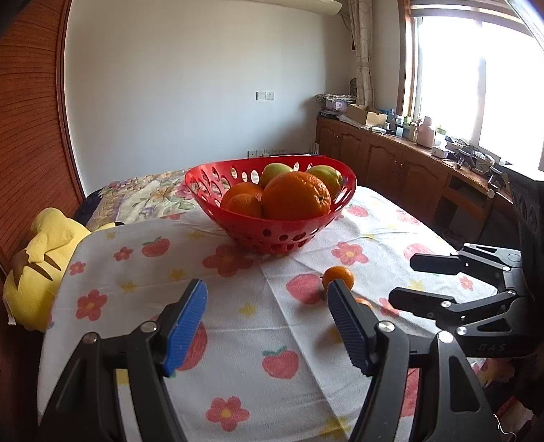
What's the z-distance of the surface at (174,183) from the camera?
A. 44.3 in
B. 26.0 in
A
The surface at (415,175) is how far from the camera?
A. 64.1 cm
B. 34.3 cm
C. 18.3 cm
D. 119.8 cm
D
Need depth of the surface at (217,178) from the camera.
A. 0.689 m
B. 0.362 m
B
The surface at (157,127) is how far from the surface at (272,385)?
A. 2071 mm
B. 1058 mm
A
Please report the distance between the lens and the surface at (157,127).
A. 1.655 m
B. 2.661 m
A
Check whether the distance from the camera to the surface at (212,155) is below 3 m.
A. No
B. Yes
B
